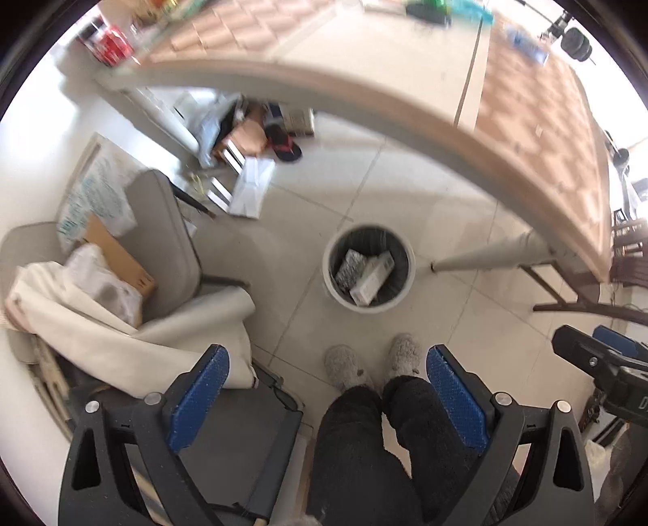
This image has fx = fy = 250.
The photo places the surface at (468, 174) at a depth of 23.8cm.
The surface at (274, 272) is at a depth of 102.9cm.
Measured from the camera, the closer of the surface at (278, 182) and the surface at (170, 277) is the surface at (170, 277).
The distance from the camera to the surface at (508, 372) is 89.2cm.
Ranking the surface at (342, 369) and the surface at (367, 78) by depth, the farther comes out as the surface at (342, 369).
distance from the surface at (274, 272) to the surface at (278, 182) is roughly 41.0cm
